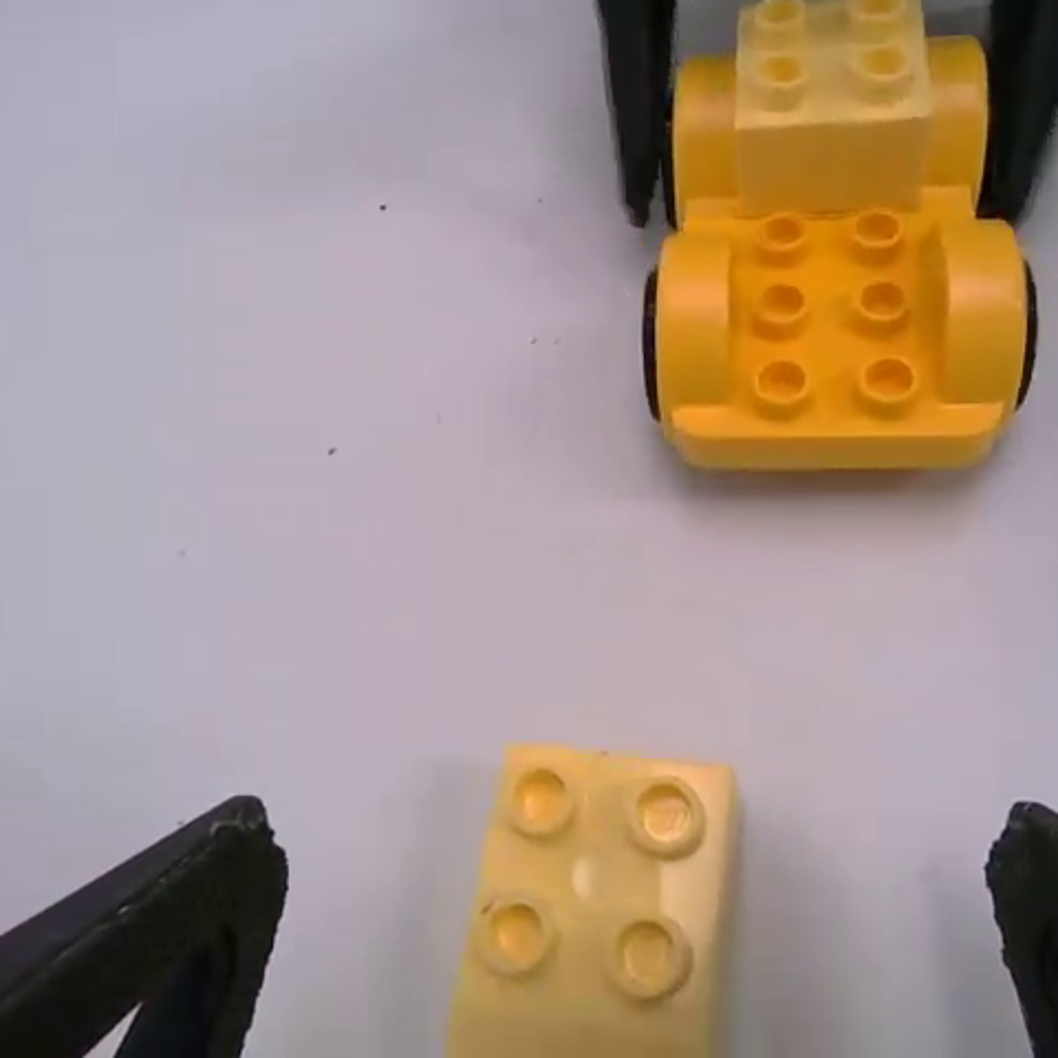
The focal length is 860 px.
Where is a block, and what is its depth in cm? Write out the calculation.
Pixel: (596, 937)
Opposite edges: (476, 899), (725, 918)
Apparent span = sqrt((725 - 476)**2 + (918 - 899)**2) = 250 px
True span ~ 3.1 cm
Distance from the camera = focal length * true span / apparent span = 860 * 3.1 / 250 = 10.7 cm
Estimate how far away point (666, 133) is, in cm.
16.7
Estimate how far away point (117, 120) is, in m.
0.250
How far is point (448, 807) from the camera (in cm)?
13.8
